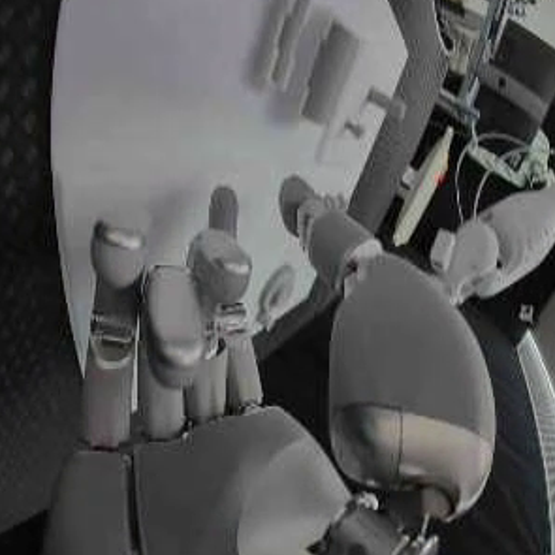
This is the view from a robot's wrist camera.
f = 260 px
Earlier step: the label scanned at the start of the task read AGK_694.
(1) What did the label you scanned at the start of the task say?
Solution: The label read AGK_694.
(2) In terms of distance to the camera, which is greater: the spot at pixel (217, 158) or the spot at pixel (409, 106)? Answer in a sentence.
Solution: I think the spot at pixel (409, 106).
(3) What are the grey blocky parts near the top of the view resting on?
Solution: The pale, flat surface
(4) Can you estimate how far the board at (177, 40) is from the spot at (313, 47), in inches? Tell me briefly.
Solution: approx 4.3in
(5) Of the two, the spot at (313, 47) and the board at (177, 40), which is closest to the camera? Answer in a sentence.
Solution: The board is closest.
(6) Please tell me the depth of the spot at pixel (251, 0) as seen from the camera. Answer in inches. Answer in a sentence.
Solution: That's 4.2in.
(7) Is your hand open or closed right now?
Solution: My hand is open, with the fingers partly bent and nothing held in them.
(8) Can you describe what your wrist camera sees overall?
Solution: My grey robotic hand, with several jointed fingers and a thumb, is reaching over a pale, flat surface. Some grey blocky parts and a small peg-like piece sit toward the far end of that surface. Off to the right there is a cluttered dark area with cables and what looks like another robotic hand or arm.
